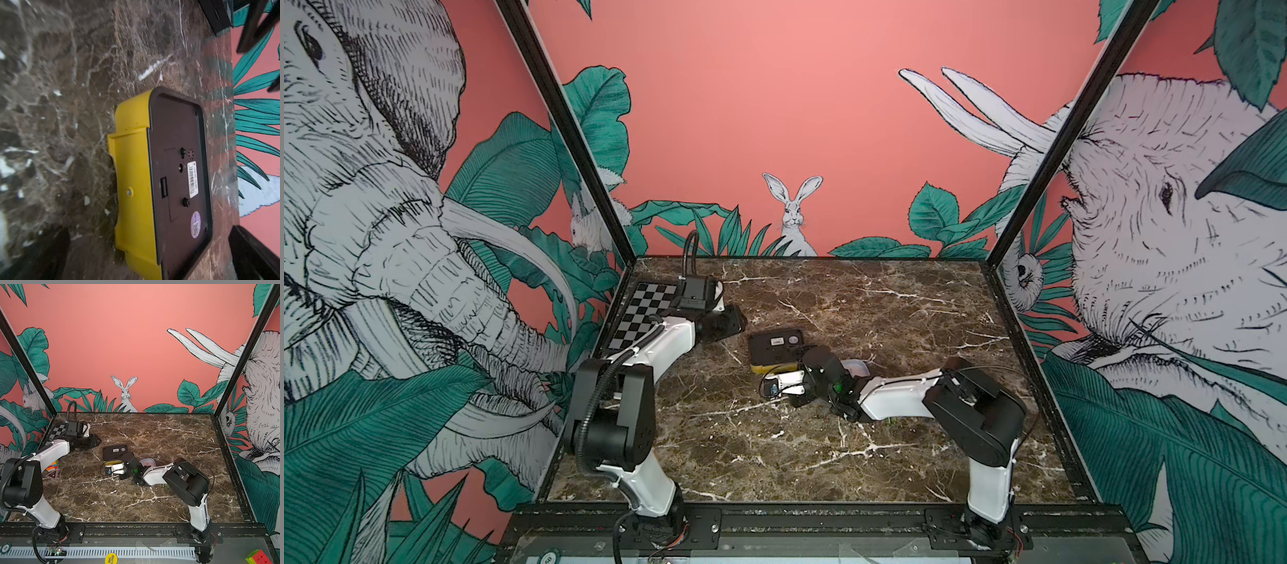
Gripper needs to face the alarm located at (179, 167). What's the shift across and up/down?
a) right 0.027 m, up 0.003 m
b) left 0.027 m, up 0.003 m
a) right 0.027 m, up 0.003 m
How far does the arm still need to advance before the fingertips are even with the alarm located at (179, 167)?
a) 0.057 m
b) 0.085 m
a) 0.057 m
